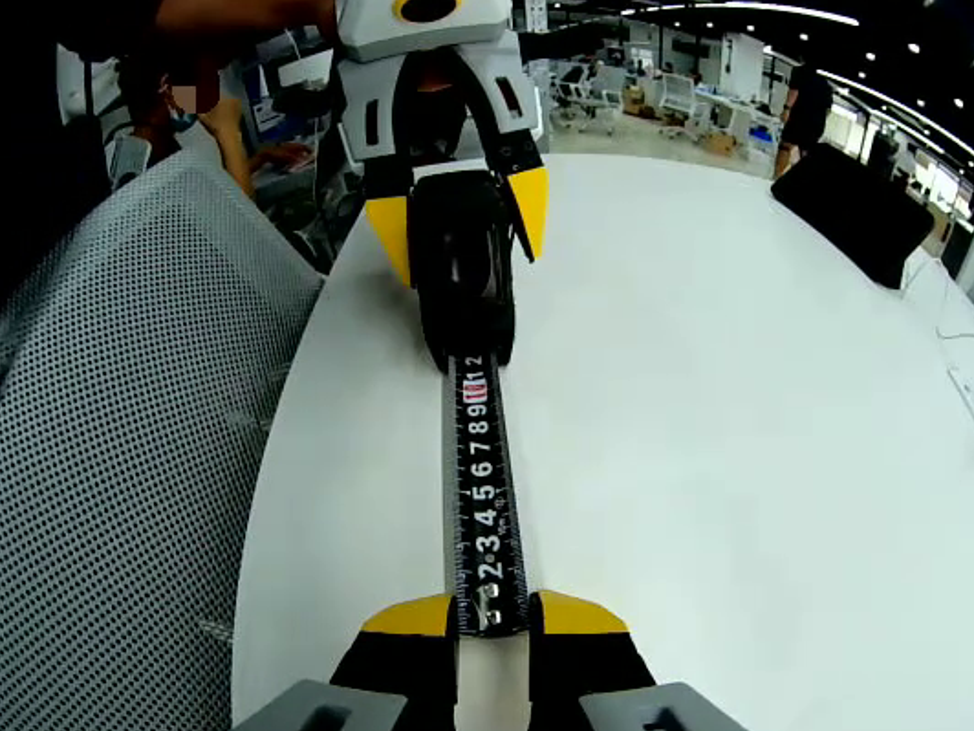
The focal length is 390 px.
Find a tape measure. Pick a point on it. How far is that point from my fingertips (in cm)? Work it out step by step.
Where the fingertips would meet: at (505, 579), depth ≈ 12.5 cm
Tape measure: at (487, 550), depth ≈ 12.5 cm
Ahead = object depth − fingertip depth = 12.5 − 12.5 = 0.0 cm
Right of the fingertips ≈ -0.6 cm
Down from the fingertips ≈ -1.1 cm
Total distance = √(ahead² + right² + down²) = √(0.0² + (-0.6)² + (-1.1)²) = 1.3 cm
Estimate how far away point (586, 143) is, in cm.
225.5
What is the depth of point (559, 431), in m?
0.166
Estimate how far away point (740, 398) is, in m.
0.172
